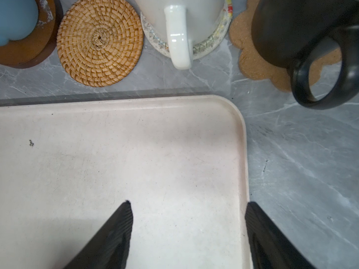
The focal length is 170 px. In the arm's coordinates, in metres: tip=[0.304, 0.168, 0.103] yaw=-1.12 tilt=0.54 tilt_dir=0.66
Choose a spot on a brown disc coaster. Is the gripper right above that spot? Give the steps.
Brown disc coaster: at (26, 48)
Going straight down, the gripper lands at: (200, 170)
Error right in the image ≈ -0.208 m
Error up in the image ≈ 0.134 m
Image right, in the arm's axes = (cos(yaw), sin(yaw)) = (cos(-1.12), sin(-1.12)) = (0.436, -0.900)
Image up, in the arm's axes = (-sin(yaw), cos(yaw)) = (0.900, 0.436)
Move = error right * image right + error up * image up = -0.208 * (0.436, -0.900) + 0.134 * (0.900, 0.436) = (0.030, 0.246) m
New position = tip + move = (0.304, 0.168) + (0.030, 0.246) = (0.334, 0.414) m
Length of the move = sqrt(0.030^2 + 0.246^2) = 0.248 m
Lined up (within 0.02 m)? 0.248 >= 0.02, so no
